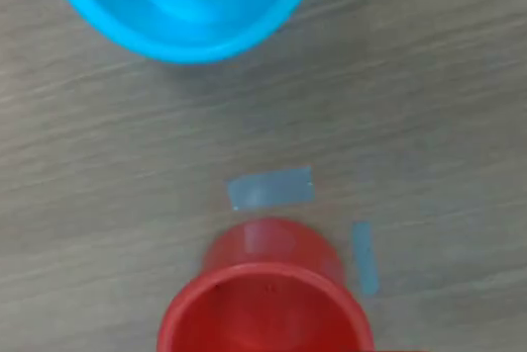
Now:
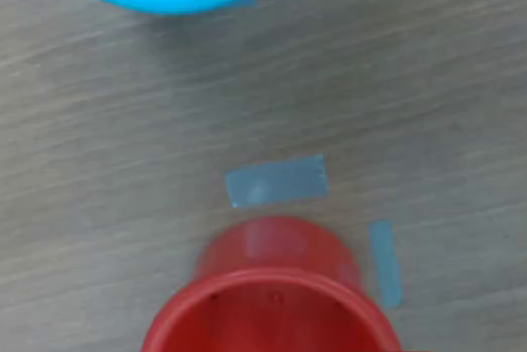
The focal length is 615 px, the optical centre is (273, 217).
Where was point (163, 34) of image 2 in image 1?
[176, 66]
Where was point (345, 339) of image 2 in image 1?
[329, 322]
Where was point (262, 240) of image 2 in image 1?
[259, 239]
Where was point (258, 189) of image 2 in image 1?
[256, 195]
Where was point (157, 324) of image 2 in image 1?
[173, 307]
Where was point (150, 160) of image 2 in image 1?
[164, 170]
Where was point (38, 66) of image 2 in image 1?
[71, 91]
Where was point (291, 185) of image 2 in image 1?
[283, 192]
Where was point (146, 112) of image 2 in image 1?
[161, 130]
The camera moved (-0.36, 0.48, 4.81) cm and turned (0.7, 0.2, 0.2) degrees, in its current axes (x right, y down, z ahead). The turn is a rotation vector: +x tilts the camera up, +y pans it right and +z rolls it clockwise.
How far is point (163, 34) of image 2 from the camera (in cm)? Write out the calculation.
In image 1: (176, 66)
Lens distortion: small
Without the rotation = (176, 66) rotated by (-0.7, -0.2, -0.2) degrees = (174, 74)
Parallax in y = 74 - 34 = 40 px
Pixels from centre = 74 - 217 = -143 px
Depth = (focal length * move down - pixels from centre * move ahead) / parallax = (615 * 0.48 - (-143) * 4.81) / 40 = (295.2 - (-687.83)) / 40 = 983.03 / 40 = 24.6 cm
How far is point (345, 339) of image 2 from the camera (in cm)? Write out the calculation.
In image 1: (329, 322)
Lens distortion: small
Without the rotation = (329, 322) rotated by (-0.7, -0.2, -0.2) degrees = (327, 330)
Parallax in x = 327 - 345 = -18 px
Pixels from centre = 327 - 273 = 54 px
Depth = (focal length * move right - pixels from centre * move ahead) / parallax = (615 * (-0.36) - 54 * 4.81) / (-18) = (-221.4 - 259.74) / (-18) = -481.14 / (-18) = 26.7 cm
